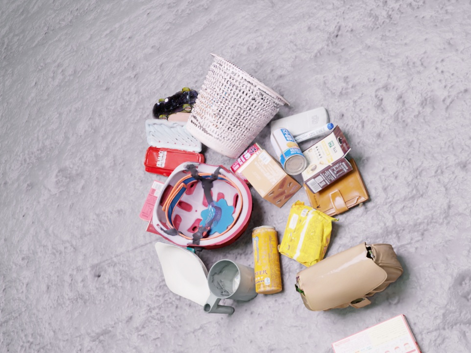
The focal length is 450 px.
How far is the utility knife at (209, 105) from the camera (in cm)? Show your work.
Edges: (189, 113), (239, 113)
Actual size parallel to the image plane ≈ 13.4 cm
Size in the image = 239 - 189 = 50 px
Distance = focal length × actual size / size in the image = 450 × 13.4 / 50 = 120.6 cm
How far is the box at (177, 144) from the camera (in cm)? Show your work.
Edges: (144, 157), (204, 157)
Actual size parallel to the image plane ≈ 16.4 cm
Size in the image = 204 - 144 = 60 px
Distance = focal length × actual size / size in the image = 450 × 16.4 / 60 = 123.0 cm
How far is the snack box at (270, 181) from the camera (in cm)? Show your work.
Edges: (249, 158), (289, 199)
Actual size parallel to the image plane ≈ 13.3 cm
Size in the image = √((289 - 249)² + (199 - 158)²) = 57 px
Distance = focal length × actual size / size in the image = 450 × 13.3 / 57 = 105.0 cm
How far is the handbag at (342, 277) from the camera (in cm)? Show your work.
Edges: (302, 300), (399, 261)
Actual size parallel to the image plane ≈ 20.3 cm
Size in the image = √((399 - 302)² + (300 - 261)²) = 105 px
Distance = focal length × actual size / size in the image = 450 × 20.3 / 105 = 87.0 cm
